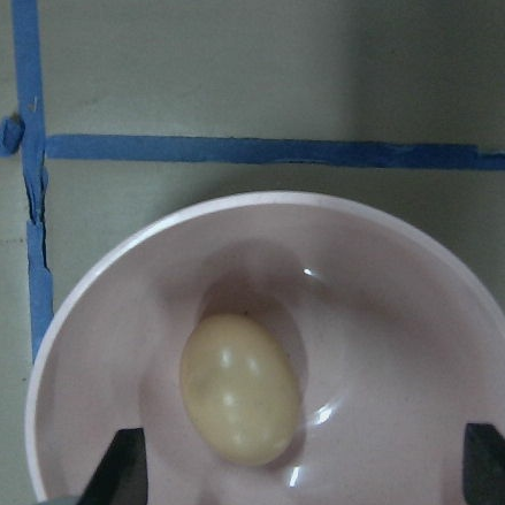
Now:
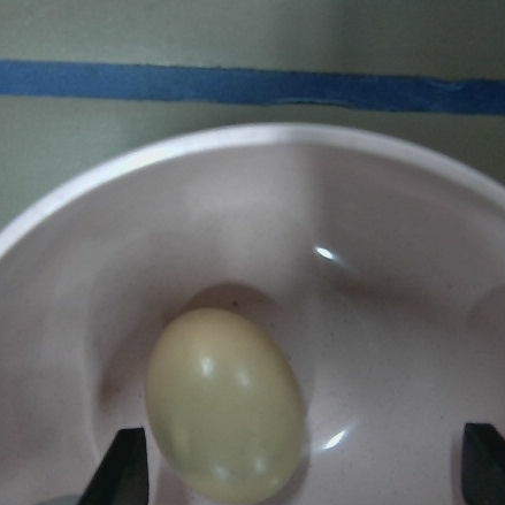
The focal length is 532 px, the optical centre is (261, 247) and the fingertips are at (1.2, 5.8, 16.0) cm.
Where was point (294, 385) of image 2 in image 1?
[292, 376]
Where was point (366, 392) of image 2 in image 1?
[348, 379]
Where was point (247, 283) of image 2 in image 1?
[255, 296]
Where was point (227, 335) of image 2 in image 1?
[241, 337]
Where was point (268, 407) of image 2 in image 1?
[272, 388]
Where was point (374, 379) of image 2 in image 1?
[354, 368]
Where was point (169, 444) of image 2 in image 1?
[198, 418]
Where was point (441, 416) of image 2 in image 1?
[406, 399]
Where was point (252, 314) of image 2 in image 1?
[259, 319]
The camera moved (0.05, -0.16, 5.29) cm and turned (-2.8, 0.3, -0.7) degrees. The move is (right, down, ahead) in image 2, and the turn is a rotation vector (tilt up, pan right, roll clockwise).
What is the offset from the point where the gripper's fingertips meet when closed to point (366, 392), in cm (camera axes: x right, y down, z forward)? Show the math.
Match in image 1: (348, 379)
Lens distortion: small
Without the rotation = (348, 379) rotated by (2.8, -0.3, 0.7) degrees = (343, 353)
Shift in y = 353 - 392 = -39 px
Pixels from centre = 353 - 247 = 106 px
Depth = (focal length * move down - pixels from centre * move ahead) / shift = (532 * (-0.16) - 106 * 5.29) / (-39) = (-85.12 - 560.74) / (-39) = -645.86 / (-39) = 16.6 cm
Right of the camera = (x - centre x) * depth / focal length = (366 - 261) * 16.6 / 532 = 3.3 cm
Down from the camera = (y - centre y) * depth / focal length = (392 - 247) * 16.6 / 532 = 4.5 cm
From the fingertips = (right, down, depth) - fingertips = (3.3, 4.5, 16.6) - (1.2, 5.8, 16.0) = (2.1, -1.3, 0.6) cm
Between the fingers? maybe
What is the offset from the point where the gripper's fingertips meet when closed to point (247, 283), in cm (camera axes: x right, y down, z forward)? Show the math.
Match in image 1: (255, 296)
Lens distortion: small, but the point shifts too little to triangulate reliably
Estimated depth: about 16.2 cm
Right of the camera = (x - centre x) * depth / focal length = (247 - 261) * 16.2 / 532 = -0.4 cm
Down from the camera = (y - centre y) * depth / focal length = (283 - 247) * 16.2 / 532 = 1.1 cm
From the fingertips = (right, down, depth) - fingertips = (-0.4, 1.1, 16.2) - (1.2, 5.8, 16.0) = (-1.6, -4.7, 0.2) cm
Between the fingers? no
